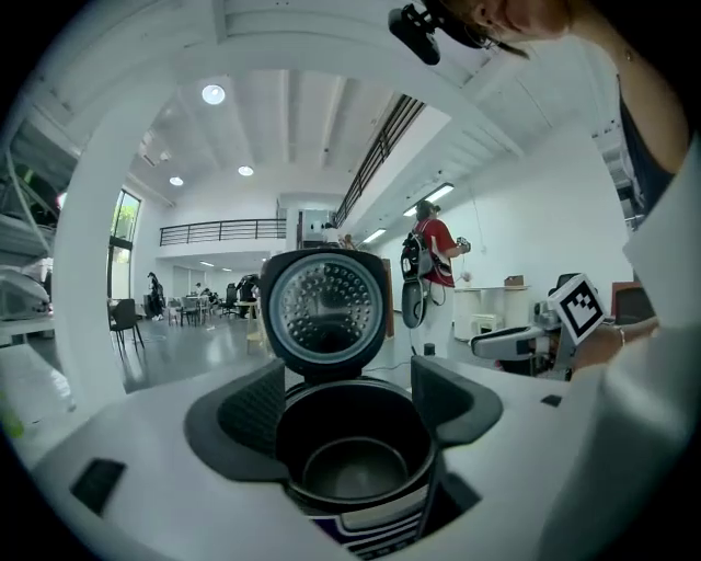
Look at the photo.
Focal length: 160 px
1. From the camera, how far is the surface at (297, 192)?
Roughly 227.0 inches.
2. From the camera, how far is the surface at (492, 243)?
Roughly 76.5 inches.
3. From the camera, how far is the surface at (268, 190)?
Roughly 212.3 inches.
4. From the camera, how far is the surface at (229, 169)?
Roughly 180.0 inches.
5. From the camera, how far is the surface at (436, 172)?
Roughly 84.5 inches.
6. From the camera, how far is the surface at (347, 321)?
Roughly 13.6 inches.
